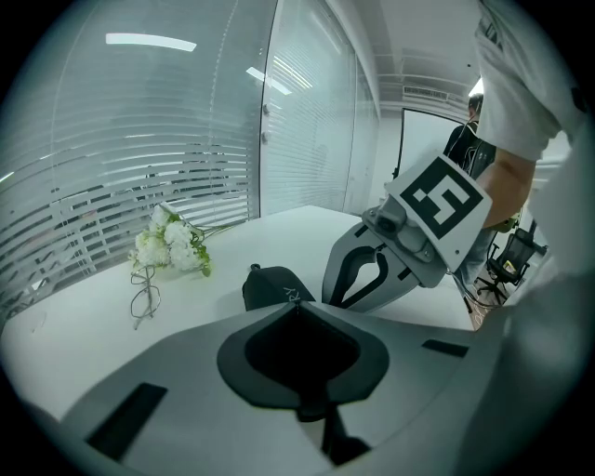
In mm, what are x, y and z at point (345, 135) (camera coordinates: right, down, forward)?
(374, -818, 965)

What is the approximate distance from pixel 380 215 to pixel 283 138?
521mm

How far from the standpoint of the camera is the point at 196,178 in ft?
0.95

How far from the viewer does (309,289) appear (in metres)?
0.21

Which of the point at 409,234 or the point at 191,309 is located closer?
the point at 409,234

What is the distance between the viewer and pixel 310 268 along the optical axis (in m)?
0.26

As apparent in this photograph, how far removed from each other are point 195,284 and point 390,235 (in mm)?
268

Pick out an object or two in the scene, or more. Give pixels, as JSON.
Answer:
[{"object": "case", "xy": [270, 283]}]

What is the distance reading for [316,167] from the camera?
742 millimetres

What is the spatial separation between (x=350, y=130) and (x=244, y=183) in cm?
115.2

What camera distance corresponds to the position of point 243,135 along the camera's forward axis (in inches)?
13.58

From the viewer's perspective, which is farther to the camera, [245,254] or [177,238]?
[245,254]

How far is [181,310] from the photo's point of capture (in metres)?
0.14

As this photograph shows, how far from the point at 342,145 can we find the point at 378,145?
2.48 metres

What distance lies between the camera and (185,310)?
142 millimetres

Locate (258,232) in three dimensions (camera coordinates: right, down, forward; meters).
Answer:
(-0.111, -0.009, 0.378)

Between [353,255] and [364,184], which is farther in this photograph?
[364,184]

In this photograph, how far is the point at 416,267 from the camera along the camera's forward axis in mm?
103
